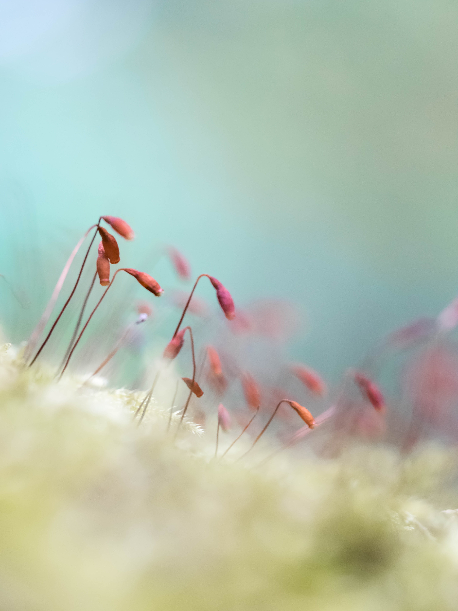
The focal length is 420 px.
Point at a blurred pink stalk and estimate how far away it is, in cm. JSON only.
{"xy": [53, 299], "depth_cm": 3.5}
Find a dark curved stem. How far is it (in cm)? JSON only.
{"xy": [69, 298], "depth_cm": 2.9}
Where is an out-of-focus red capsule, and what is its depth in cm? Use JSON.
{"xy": [224, 299], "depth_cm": 3.3}
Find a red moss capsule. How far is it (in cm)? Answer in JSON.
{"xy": [103, 266], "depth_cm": 3.0}
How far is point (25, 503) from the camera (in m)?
0.015
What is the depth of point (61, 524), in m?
0.014
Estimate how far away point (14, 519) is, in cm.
1.4
